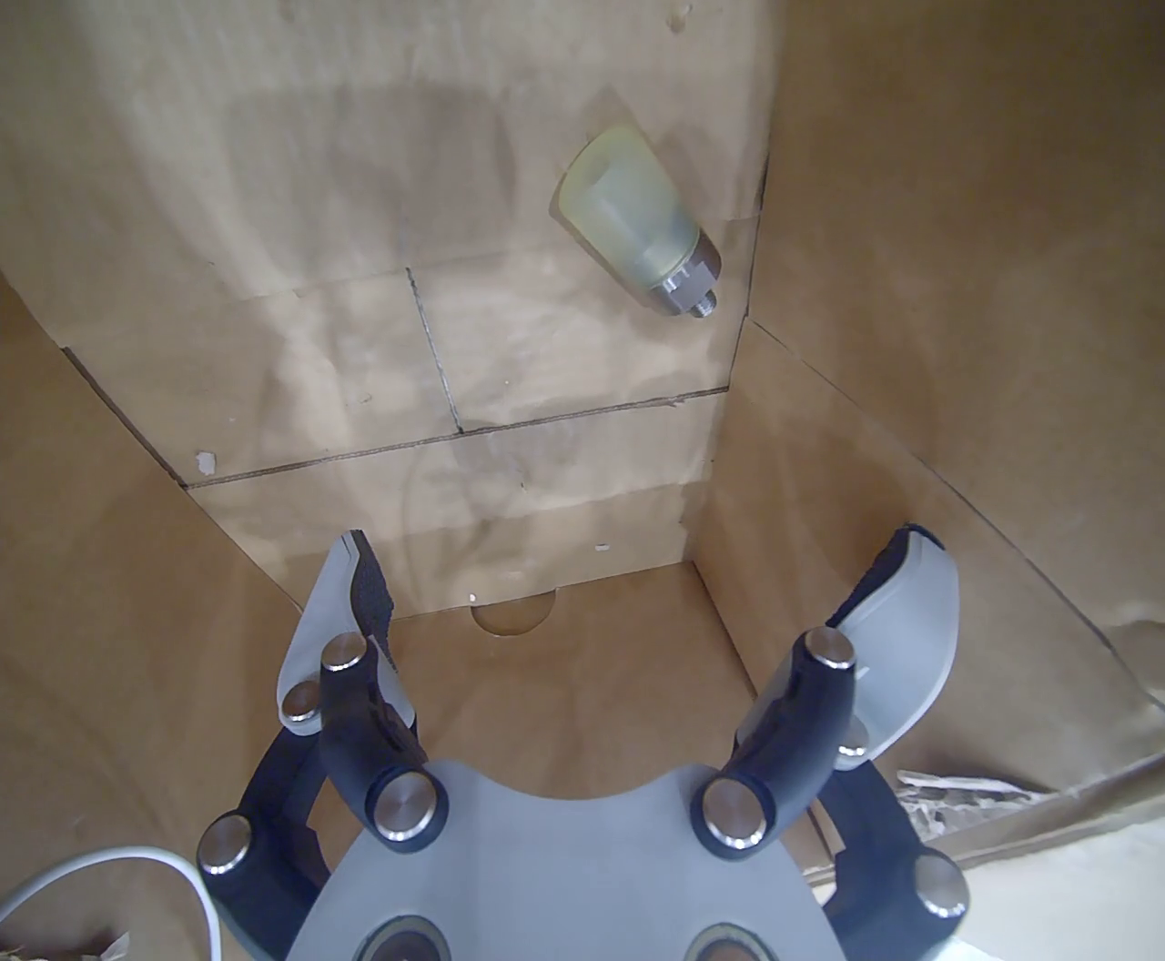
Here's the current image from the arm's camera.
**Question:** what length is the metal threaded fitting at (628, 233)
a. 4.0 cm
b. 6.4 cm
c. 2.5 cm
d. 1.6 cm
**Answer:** b.

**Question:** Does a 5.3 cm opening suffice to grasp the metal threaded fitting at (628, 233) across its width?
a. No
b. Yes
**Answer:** b.

